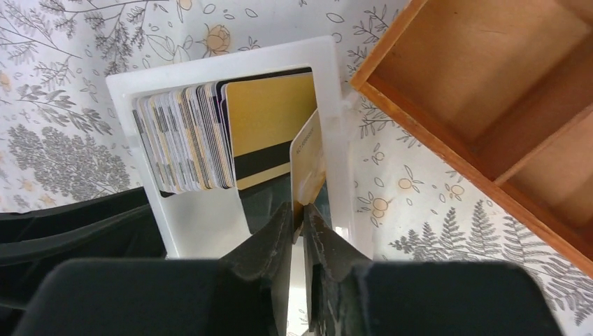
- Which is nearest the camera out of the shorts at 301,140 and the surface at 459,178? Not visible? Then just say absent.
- absent
